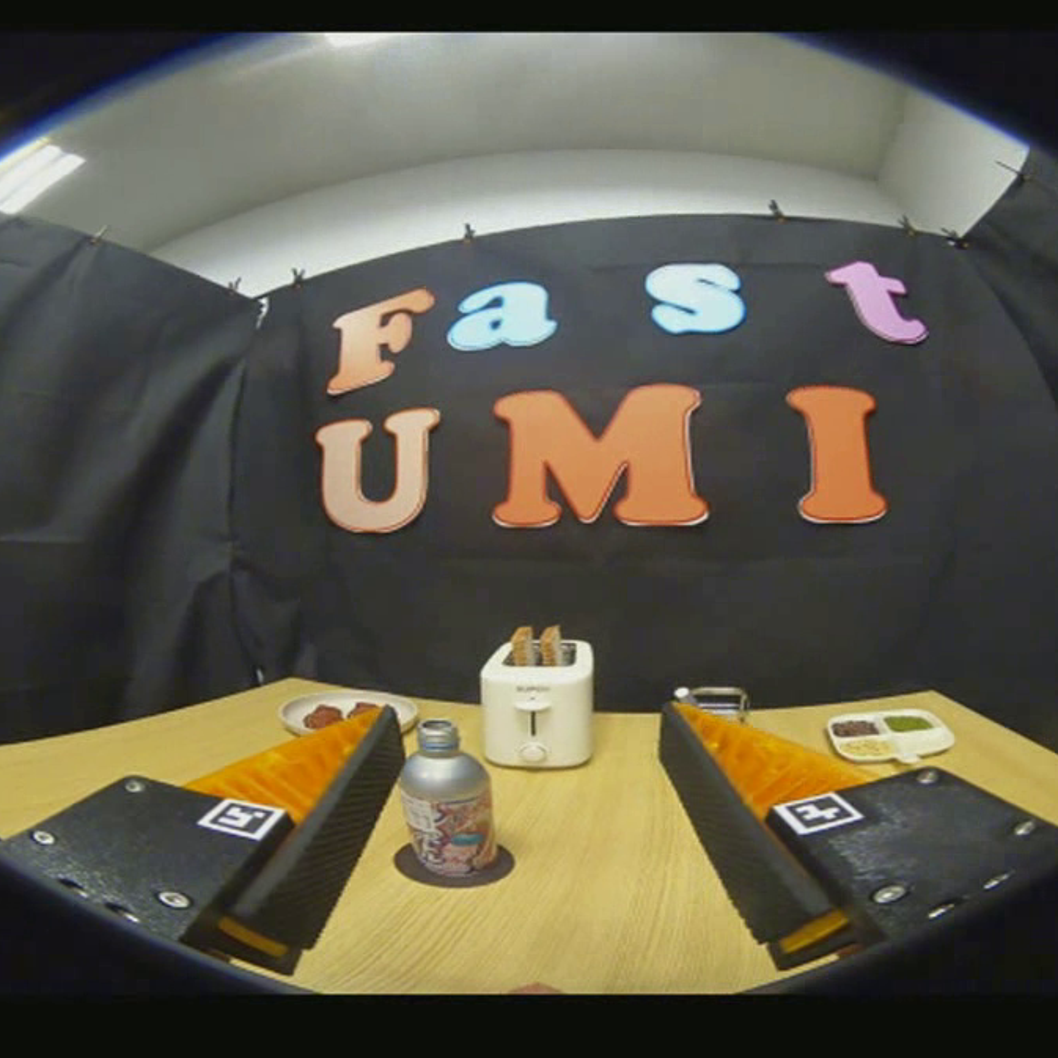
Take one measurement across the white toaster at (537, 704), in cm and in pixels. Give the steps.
Real span: about 12.7 cm
Edges: (481, 704), (591, 704)
Span in the image = 591 - 481 = 110 px
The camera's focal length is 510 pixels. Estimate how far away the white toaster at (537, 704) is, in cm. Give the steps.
Distance = focal length * real span / span in the image = 510 * 12.7 / 110 = 58.9 cm
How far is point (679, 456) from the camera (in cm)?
82.8
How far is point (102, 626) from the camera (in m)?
0.719
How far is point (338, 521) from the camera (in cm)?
103.4
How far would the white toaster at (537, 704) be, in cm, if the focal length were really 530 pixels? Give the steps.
Distance = focal length * real span / span in the image = 530 * 12.7 / 110 = 61.2 cm
